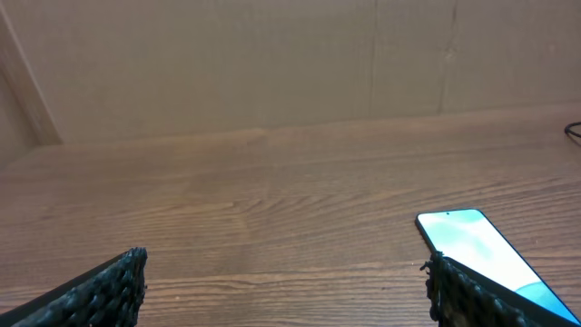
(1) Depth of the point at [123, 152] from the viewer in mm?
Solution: 569
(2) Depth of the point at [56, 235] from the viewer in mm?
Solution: 372
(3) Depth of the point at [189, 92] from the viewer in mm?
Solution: 582
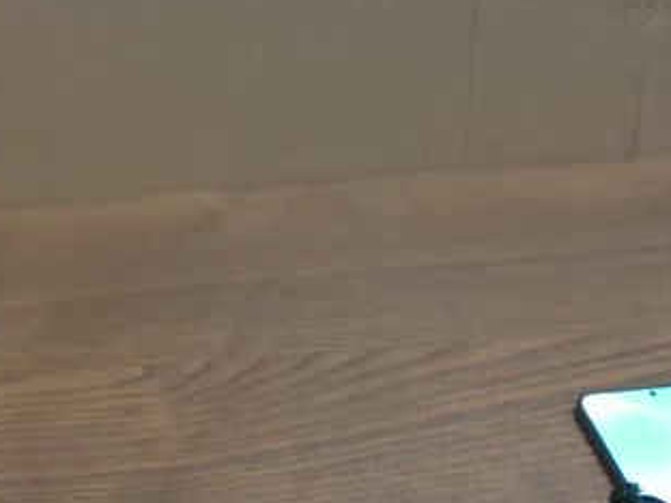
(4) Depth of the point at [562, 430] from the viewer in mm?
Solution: 339
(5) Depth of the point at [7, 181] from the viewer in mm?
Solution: 595
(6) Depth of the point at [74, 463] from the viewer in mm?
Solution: 328
